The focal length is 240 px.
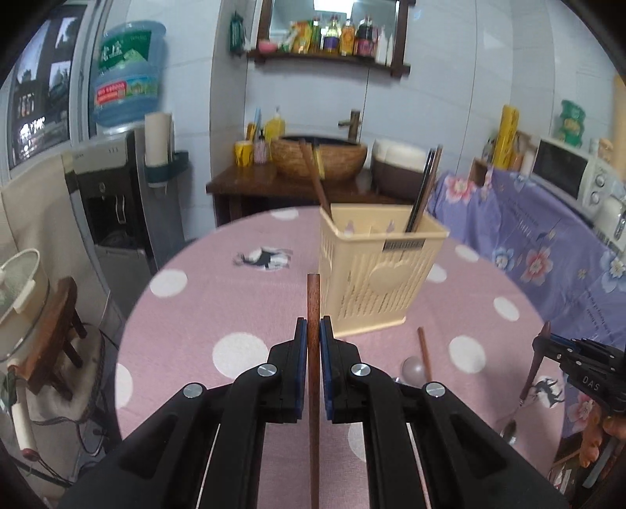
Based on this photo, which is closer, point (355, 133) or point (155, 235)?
point (155, 235)

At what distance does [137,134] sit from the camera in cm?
49.5

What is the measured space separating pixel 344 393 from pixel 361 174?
1030 millimetres

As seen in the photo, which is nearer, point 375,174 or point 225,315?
point 225,315

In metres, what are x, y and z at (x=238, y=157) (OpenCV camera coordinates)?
(-0.342, -0.478, 0.977)

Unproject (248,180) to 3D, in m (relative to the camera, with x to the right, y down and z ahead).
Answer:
(-0.237, -0.297, 0.814)

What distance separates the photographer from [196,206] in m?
0.889

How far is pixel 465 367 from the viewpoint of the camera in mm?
267

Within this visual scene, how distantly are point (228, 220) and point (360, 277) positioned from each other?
2.859 feet

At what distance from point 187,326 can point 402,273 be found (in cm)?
28.7

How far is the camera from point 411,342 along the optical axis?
305 millimetres

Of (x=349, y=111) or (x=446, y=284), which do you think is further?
(x=349, y=111)

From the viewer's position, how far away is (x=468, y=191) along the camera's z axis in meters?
0.730

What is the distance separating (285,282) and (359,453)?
0.275 metres

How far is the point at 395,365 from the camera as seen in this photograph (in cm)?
27.4

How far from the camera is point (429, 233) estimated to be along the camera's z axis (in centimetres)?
23.5

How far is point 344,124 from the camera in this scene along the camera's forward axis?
3.045ft

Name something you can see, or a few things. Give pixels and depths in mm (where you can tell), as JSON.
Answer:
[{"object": "wooden stool", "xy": [59, 324]}, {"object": "water dispenser", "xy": [117, 188]}, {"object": "wicker bowl", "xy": [344, 160], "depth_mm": 770}, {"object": "pink dotted table", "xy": [195, 305], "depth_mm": 325}, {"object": "beige utensil basket", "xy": [375, 277], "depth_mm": 253}, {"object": "brown wooden chopstick", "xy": [313, 301]}]
